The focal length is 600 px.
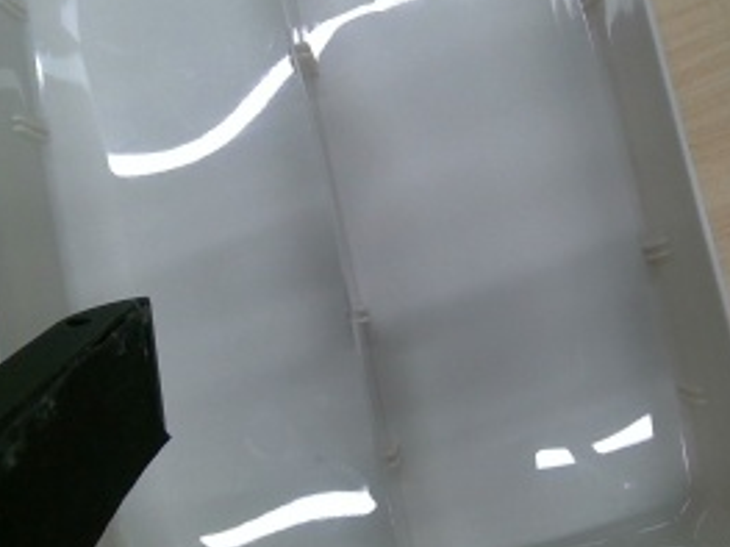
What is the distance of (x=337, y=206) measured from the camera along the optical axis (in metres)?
0.172

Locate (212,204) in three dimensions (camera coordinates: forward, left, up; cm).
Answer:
(17.7, 4.4, 2.0)

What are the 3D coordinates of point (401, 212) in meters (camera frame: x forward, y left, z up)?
(0.170, -0.010, 0.017)

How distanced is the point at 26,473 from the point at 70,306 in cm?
12.5

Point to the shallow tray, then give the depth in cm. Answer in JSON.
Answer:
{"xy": [667, 234], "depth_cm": 16.1}

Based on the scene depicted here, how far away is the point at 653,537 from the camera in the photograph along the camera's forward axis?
0.155 metres

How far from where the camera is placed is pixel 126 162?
181mm

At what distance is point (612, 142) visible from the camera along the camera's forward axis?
0.165 m

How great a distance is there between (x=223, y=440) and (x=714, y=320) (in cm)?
14.0

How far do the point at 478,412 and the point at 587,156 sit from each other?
7.7cm

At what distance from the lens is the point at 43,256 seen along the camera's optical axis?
180 millimetres

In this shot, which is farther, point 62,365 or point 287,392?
point 287,392

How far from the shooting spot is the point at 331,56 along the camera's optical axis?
0.176 metres

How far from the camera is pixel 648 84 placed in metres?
0.165

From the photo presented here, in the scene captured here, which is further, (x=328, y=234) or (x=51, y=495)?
(x=328, y=234)

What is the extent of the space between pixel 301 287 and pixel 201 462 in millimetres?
57

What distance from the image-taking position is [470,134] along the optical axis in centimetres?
17.0
